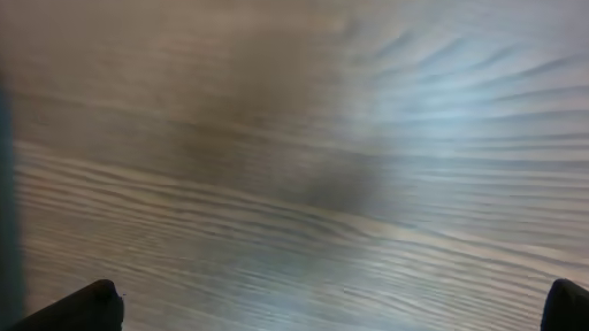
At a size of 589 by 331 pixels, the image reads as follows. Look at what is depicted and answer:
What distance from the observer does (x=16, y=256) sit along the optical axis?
0.916ft

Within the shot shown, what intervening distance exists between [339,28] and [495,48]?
96mm

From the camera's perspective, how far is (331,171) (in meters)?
0.248

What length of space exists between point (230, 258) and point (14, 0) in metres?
0.226

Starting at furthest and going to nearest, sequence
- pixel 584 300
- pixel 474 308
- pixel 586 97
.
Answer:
pixel 474 308 > pixel 586 97 > pixel 584 300

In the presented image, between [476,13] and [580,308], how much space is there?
0.199m

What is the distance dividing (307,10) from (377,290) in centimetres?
19.1

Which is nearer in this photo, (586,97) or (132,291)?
(586,97)

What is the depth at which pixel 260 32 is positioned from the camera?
24.1 cm

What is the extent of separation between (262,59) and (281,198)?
0.302 ft

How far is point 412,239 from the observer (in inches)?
9.76

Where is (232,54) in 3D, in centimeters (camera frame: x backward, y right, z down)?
(-24.5, -4.0, -7.2)

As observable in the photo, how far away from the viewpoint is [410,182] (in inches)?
9.56

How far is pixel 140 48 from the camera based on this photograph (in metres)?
0.251

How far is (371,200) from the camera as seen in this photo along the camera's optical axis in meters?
0.248

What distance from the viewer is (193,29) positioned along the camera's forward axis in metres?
0.245

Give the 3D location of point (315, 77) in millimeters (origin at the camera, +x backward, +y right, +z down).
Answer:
(-241, 14, -56)

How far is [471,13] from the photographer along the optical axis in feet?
0.736

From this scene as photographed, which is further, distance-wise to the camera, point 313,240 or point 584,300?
point 313,240

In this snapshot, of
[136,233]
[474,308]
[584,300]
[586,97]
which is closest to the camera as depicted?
[584,300]

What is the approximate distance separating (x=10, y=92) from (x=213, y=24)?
152 mm

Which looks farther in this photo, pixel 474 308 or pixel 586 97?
pixel 474 308

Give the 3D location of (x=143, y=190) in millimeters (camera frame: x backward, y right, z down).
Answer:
(-265, -106, 17)
